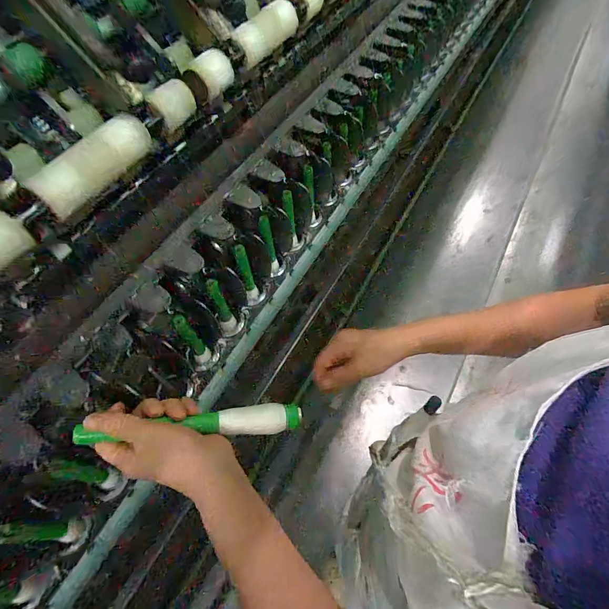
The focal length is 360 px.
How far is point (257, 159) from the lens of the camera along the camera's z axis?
0.576m

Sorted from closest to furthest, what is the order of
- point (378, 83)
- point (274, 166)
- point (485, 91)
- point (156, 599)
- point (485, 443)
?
point (485, 443)
point (156, 599)
point (274, 166)
point (378, 83)
point (485, 91)

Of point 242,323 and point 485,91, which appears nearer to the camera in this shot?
point 242,323

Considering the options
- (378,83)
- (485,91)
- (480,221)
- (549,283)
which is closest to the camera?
(378,83)

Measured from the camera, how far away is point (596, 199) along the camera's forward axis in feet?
5.706

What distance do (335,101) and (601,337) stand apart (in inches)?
24.46

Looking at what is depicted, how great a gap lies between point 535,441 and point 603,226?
196.7 cm

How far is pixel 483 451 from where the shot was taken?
8.73 inches

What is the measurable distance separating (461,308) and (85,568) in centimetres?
151.7

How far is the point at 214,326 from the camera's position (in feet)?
1.889

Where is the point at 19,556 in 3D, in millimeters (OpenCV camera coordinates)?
(-340, 300, 425)

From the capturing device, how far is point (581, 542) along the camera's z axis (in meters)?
0.150

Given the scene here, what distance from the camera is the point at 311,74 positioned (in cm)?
69.6

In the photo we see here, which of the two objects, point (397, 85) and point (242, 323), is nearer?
point (242, 323)

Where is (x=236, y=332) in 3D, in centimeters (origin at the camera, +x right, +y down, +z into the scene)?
(-11.5, 4.7, 60.1)

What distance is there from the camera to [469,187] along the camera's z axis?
1.842m

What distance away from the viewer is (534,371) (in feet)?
0.866

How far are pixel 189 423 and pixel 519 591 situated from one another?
263 mm

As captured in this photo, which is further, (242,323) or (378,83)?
(378,83)

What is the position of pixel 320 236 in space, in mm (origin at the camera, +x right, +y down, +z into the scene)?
(31, -136, 709)

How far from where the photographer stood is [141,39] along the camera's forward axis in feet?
1.255

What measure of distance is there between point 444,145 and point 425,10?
92.0cm

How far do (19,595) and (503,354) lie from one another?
621mm
